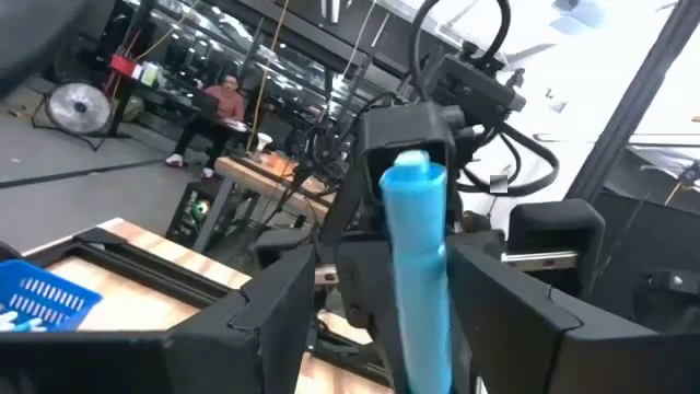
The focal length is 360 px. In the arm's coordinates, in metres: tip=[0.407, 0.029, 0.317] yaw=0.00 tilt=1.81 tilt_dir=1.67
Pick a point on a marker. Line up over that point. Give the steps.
Marker: at (418, 275)
Spot straight below the gripper: (385, 262)
Offset right in the image ~ 0.010 m
Offset up in the image ~ -0.004 m
Image right, in the arm's axes = (cos(yaw), sin(yaw)) = (cos(0.00), sin(0.00)) = (1.000, 0.000)
Image up, in the arm's axes = (-sin(yaw), cos(yaw)) = (0.000, 1.000)
Move = offset right * image right + offset up * image up = 0.010 * (1.000, 0.000) + (-0.004) * (0.000, 1.000) = (0.010, -0.004) m
Target = tip + move = (0.407, 0.029) + (0.010, -0.004) = (0.417, 0.025) m
Distance to move = sqrt(0.010**2 + (-0.004)**2) = 0.011 m
Already lined up (within 0.02 m)? 0.011 < 0.02, so yes
